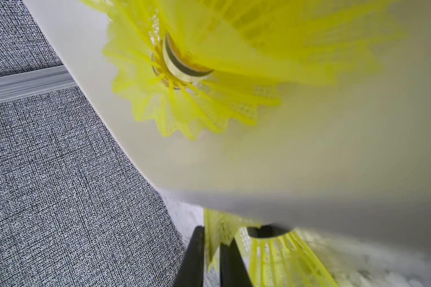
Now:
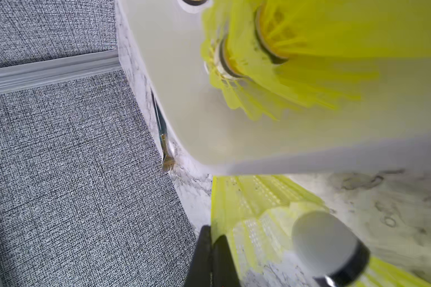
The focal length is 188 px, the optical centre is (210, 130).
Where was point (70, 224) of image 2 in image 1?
[52, 239]
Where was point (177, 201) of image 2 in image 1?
[165, 210]
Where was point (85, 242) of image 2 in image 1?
[69, 257]
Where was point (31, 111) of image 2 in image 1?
[11, 124]
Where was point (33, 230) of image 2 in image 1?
[12, 247]
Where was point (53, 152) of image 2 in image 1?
[34, 165]
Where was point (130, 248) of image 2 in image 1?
[116, 261]
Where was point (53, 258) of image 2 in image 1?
[33, 275]
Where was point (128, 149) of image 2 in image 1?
[114, 158]
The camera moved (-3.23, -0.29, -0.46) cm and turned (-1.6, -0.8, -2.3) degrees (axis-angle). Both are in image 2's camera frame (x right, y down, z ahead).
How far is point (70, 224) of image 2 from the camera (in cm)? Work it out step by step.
Match in image 1: (52, 239)
Lens distortion: small, but non-square pixels can throw off triangulation
Depth by eye ≈ 44.5 cm
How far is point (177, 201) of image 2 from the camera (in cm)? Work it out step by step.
Match in image 1: (165, 210)
Lens distortion: small, but non-square pixels can throw off triangulation
Depth by eye ≈ 54.8 cm
